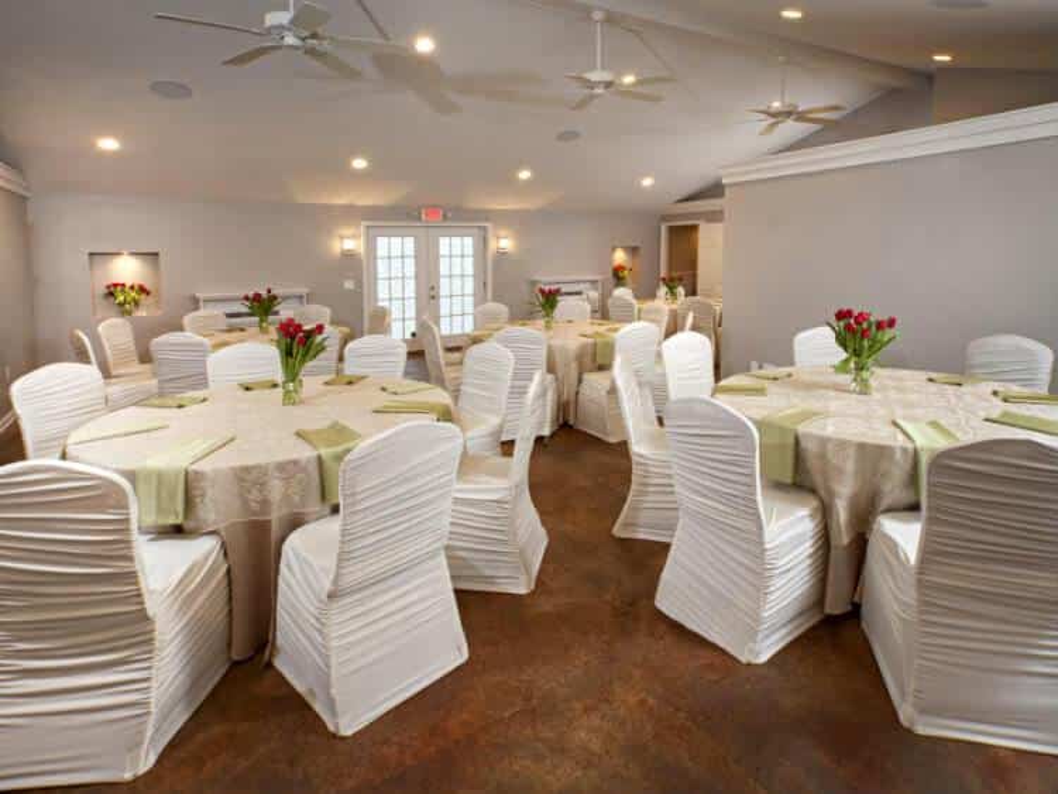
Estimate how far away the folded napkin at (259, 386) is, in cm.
387.5
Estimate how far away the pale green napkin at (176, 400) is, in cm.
344.7
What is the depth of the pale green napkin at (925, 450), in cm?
282.1
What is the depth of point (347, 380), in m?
4.008
